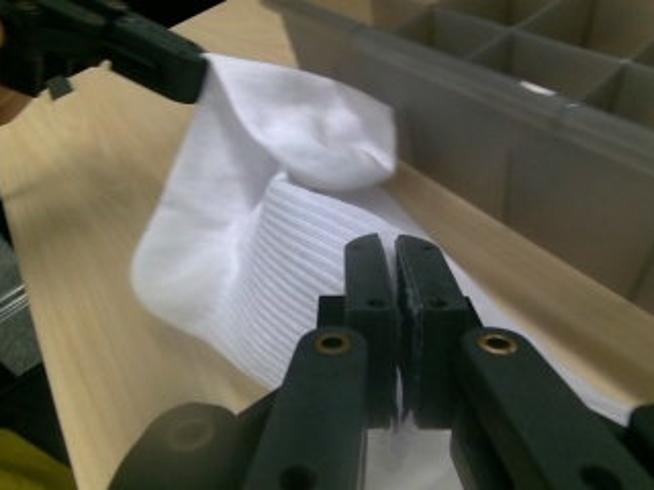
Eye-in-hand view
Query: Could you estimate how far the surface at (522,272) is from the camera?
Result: 18.6 cm.
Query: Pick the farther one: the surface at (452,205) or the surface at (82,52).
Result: The surface at (452,205).
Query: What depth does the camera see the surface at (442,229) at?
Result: 21.1 cm.
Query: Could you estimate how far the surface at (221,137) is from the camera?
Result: 20.2 cm.
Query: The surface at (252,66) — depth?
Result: 19.9 cm.
